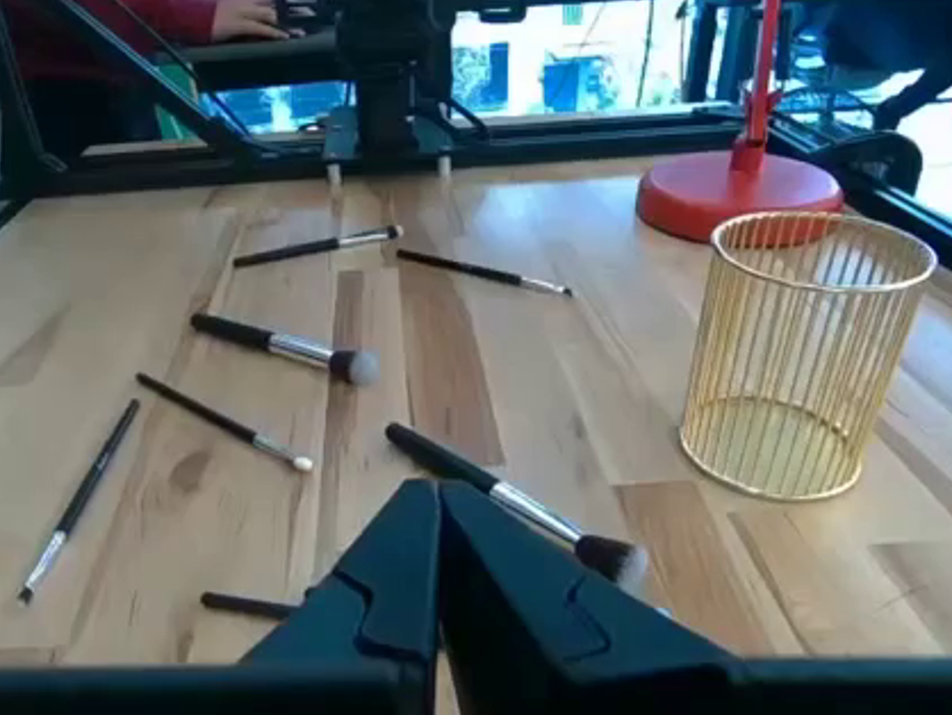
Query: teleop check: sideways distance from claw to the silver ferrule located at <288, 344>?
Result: 0.064 m left.
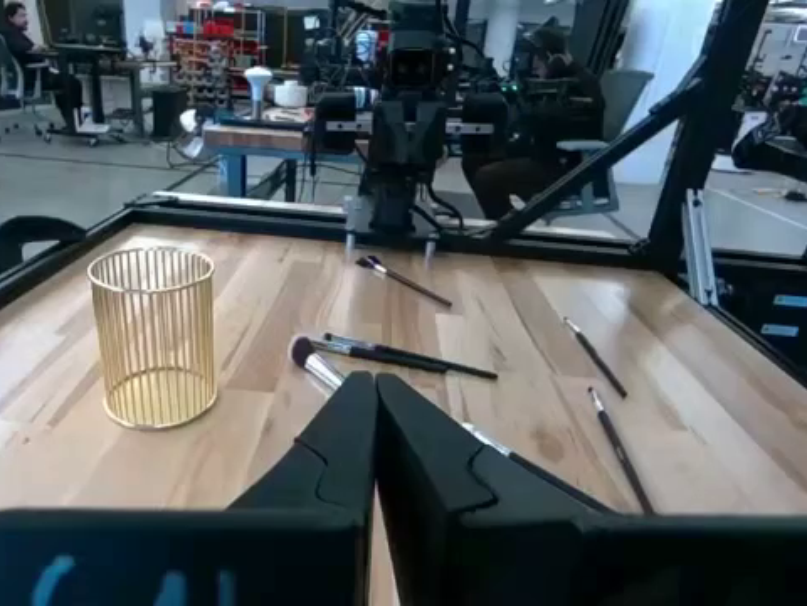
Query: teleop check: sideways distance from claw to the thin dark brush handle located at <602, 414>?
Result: 0.192 m right.
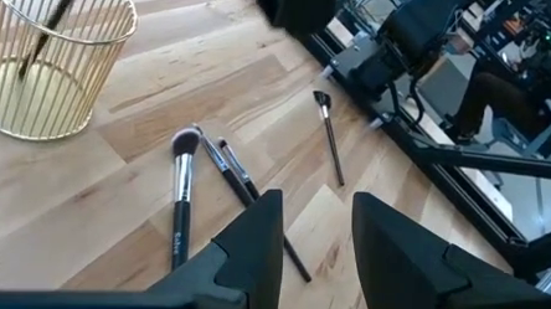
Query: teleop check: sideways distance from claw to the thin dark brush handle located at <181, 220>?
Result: 0.091 m left.
